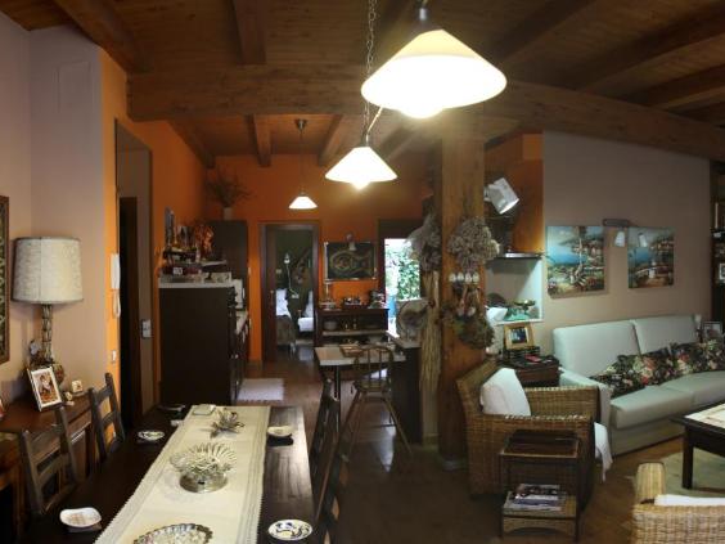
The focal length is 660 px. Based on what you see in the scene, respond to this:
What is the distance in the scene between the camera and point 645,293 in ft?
21.4

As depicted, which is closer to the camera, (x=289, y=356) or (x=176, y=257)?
(x=176, y=257)

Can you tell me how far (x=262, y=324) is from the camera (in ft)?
32.7

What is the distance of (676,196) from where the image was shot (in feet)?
22.4

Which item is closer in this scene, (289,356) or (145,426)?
(145,426)

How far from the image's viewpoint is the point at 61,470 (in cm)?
313

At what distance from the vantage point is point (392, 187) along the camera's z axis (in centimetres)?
1017

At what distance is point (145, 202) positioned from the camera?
6.06 m

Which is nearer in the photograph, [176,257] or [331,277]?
[176,257]

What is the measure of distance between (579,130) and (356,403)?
3.11 m

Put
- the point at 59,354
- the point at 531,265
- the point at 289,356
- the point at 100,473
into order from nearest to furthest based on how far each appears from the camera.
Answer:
the point at 100,473 → the point at 59,354 → the point at 531,265 → the point at 289,356

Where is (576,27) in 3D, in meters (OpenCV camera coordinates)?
(1.33, -1.53, 4.00)

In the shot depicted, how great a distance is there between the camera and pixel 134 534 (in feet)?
7.31

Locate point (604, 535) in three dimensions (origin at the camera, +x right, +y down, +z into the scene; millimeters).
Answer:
(1376, 1503, 3626)

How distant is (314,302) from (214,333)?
13.7 ft

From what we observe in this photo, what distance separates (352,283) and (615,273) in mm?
4584

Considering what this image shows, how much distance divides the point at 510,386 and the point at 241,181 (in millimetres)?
6462

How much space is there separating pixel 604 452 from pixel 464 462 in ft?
3.44

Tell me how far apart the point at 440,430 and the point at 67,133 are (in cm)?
313

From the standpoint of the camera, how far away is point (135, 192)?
6059mm

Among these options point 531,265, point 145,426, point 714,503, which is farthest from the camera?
point 531,265

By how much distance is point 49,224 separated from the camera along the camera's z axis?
13.7 feet

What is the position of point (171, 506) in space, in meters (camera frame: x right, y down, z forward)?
(-0.65, 0.82, 2.45)
